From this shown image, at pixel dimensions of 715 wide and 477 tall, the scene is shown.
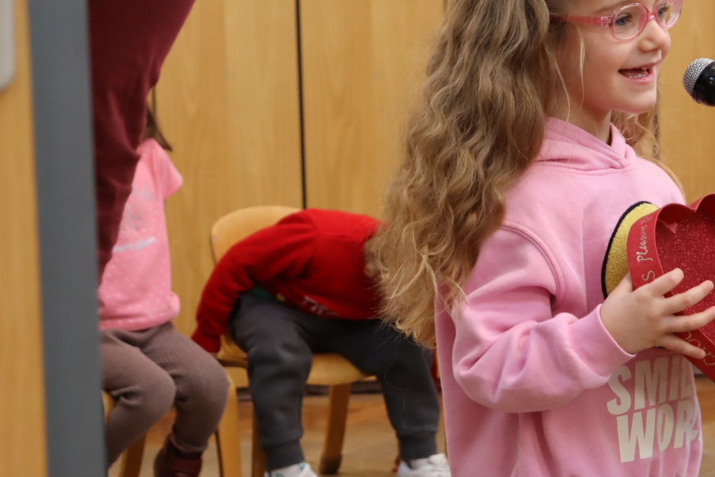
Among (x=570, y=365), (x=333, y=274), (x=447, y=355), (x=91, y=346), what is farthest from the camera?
(x=333, y=274)

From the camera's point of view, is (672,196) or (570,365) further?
(672,196)

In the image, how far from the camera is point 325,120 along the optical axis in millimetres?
7575

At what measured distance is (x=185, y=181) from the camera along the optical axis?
739 cm

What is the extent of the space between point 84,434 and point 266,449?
4.36 meters

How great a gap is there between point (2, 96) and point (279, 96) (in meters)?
6.40

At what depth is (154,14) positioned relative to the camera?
173 cm

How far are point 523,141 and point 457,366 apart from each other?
304 millimetres

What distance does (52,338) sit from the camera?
1154 millimetres

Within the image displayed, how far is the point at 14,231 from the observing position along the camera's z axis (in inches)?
44.8

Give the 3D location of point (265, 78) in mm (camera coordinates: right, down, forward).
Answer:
(-275, -481, 7494)

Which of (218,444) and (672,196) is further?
(218,444)

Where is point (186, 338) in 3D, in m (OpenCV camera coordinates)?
(-0.38, 0.22, 5.60)

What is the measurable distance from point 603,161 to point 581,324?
0.38 meters

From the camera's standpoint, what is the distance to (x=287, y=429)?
5.50m

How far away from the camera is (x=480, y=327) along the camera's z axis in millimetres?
2530

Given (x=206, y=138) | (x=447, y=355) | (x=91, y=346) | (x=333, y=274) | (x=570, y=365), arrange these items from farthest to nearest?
(x=206, y=138) > (x=333, y=274) > (x=447, y=355) > (x=570, y=365) > (x=91, y=346)

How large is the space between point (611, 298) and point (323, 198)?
5133 mm

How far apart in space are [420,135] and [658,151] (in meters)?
0.54

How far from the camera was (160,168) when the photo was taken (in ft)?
18.8

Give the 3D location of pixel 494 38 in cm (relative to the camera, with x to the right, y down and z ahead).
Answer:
(16, -23, 283)

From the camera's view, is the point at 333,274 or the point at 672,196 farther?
the point at 333,274

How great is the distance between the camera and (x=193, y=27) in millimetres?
7322
